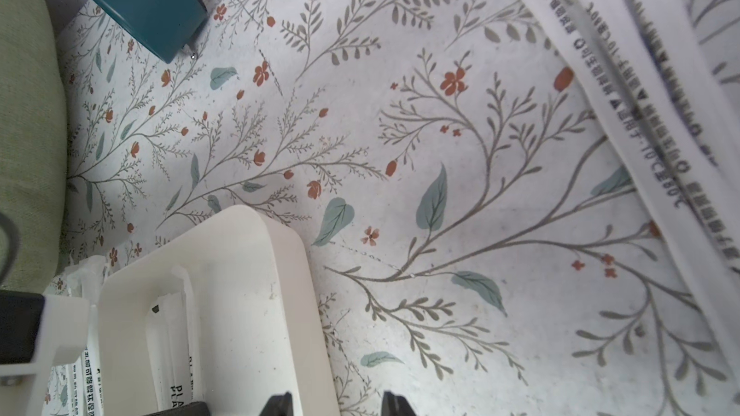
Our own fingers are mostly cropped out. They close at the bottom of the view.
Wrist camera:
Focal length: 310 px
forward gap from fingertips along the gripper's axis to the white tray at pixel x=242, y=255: 13.4 cm
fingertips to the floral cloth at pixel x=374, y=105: 2.2 cm right, 7.2 cm up, 13.7 cm forward
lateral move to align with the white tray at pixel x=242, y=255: 6.9 cm left
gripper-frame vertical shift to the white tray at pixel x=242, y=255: 2.3 cm down
